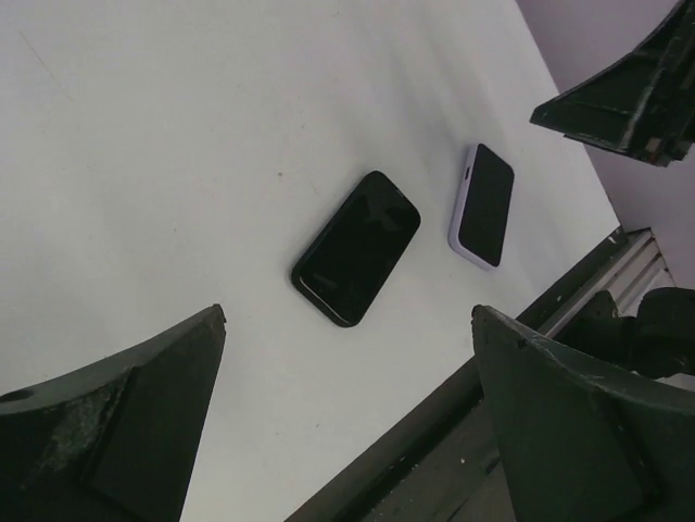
<question>17 cm wide hole, the phone @ (x=341, y=274) pass or not
Yes or no?</question>
<answer>Yes</answer>
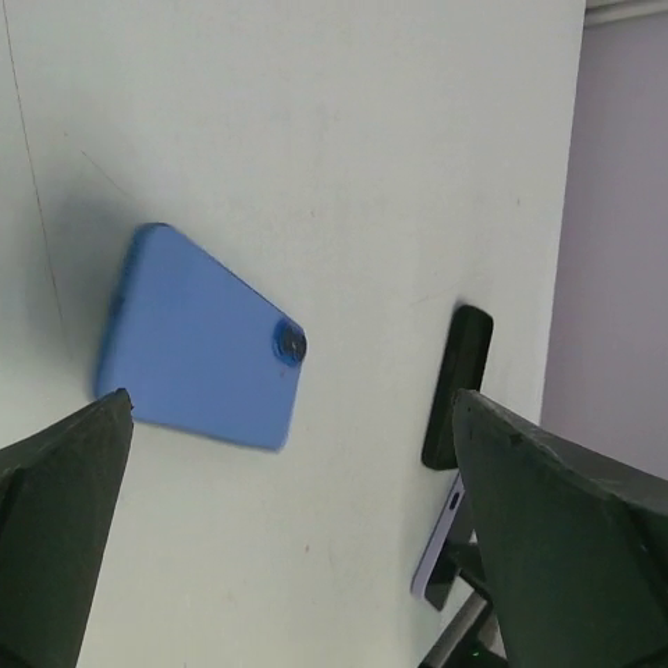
<question>5.8 cm wide hole, the blue phone @ (x=206, y=358) pass or not
Yes or no?</question>
<answer>No</answer>
